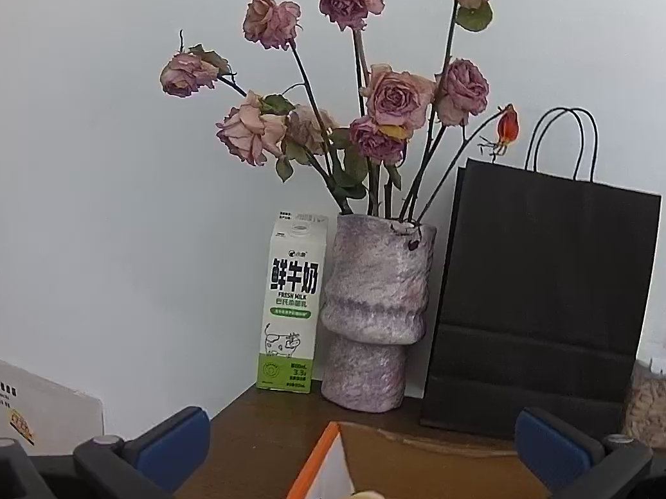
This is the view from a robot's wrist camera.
If a spotlight crossed the photo starting at the left edge, would it light the black paper bag at column 548, row 258 after or before lighting the centre?
after
Suppose the planner mirrors the frame horizontally. Which side, right or left, holds the black paper bag at column 548, row 258?
left
